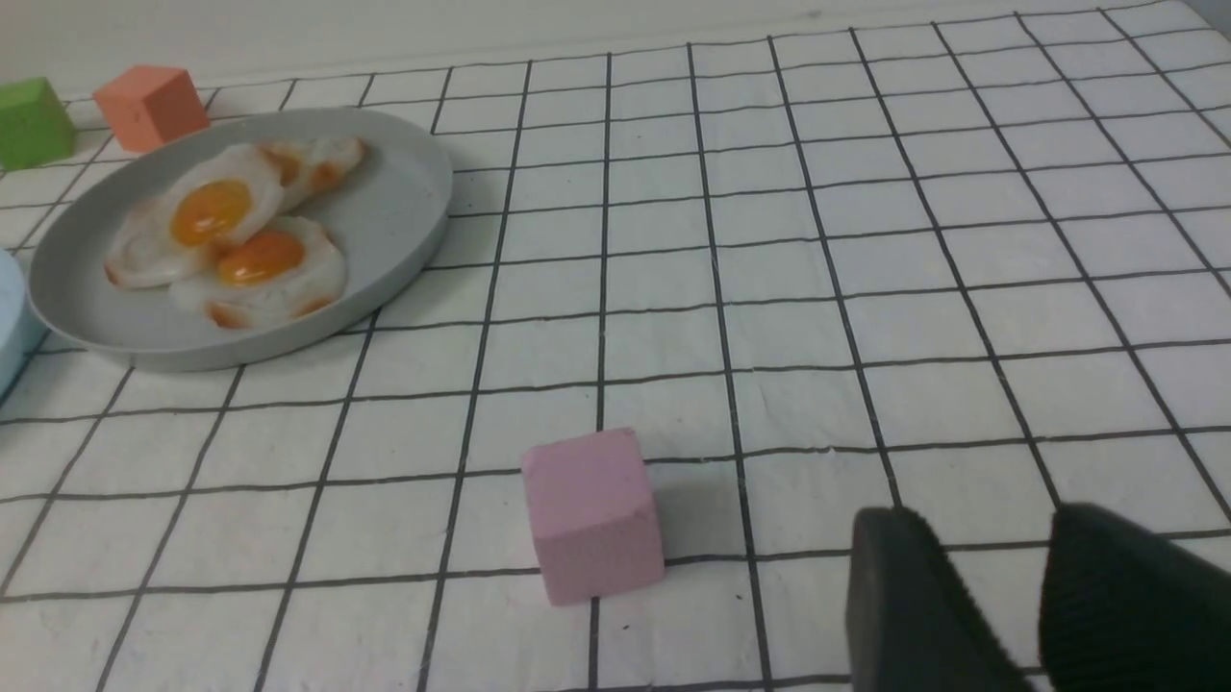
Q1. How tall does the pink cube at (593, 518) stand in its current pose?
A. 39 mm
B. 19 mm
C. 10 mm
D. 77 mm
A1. A

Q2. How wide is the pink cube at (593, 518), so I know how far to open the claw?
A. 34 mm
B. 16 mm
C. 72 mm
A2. A

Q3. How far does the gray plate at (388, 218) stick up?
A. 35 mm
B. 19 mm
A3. B

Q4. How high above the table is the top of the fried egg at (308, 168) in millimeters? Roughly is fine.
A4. 19 mm.

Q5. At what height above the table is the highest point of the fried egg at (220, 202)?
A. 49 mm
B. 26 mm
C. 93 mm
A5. B

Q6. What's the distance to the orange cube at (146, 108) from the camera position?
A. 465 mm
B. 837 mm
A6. A

